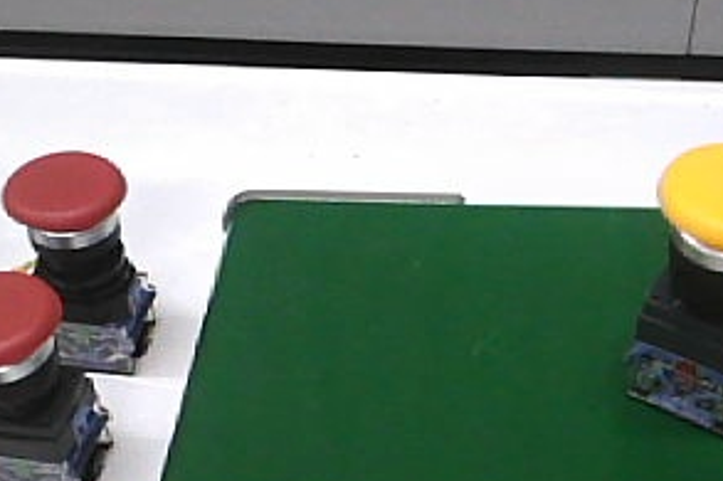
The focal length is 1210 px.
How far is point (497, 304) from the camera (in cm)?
37.3
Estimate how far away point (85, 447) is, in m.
0.392
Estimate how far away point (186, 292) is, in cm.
46.8
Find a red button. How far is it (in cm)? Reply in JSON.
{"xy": [60, 193], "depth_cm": 39.2}
